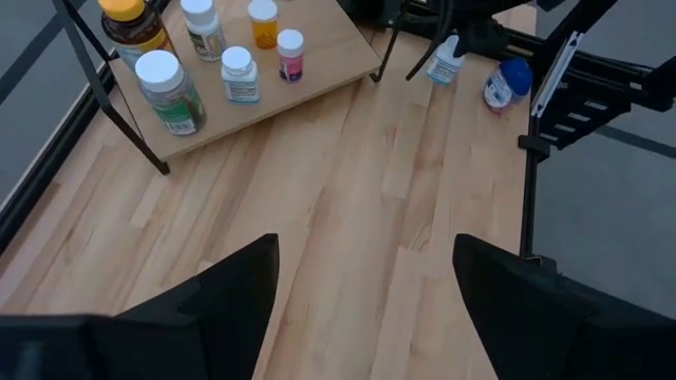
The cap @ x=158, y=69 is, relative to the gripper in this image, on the left.
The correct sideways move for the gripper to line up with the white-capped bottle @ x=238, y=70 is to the left.
